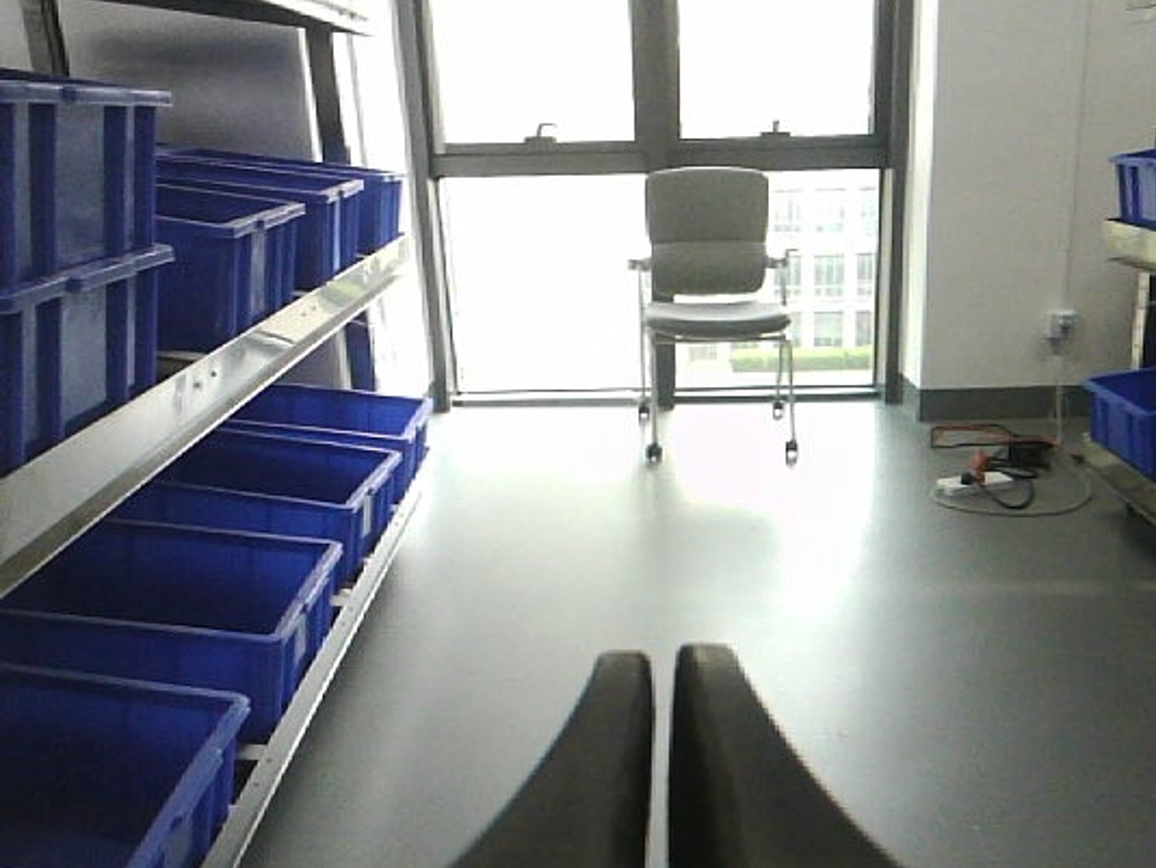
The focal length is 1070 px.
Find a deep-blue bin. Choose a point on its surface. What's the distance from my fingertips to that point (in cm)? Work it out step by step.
Where the fingertips would meet: at (674, 722), depth ~ 12.0 cm
Deep-blue bin: at (74, 137), depth ~ 91.1 cm
Ahead = object depth - fingertip depth = 91.1 - 12.0 = 79.1 cm
Right of the fingertips ~ -50.5 cm
Down from the fingertips ~ -29.9 cm
Straight-line distance = sqrt(ahead**2 + right**2 + down**2) = sqrt(79.1**2 + (-50.5)**2 + (-29.9)**2) = 98.5 cm
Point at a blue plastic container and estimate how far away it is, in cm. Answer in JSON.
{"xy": [117, 769], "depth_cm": 128.8}
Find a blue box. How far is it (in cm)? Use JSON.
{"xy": [79, 327], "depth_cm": 95.9}
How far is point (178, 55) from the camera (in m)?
2.446
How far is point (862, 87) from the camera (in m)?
3.708
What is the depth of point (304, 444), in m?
2.153
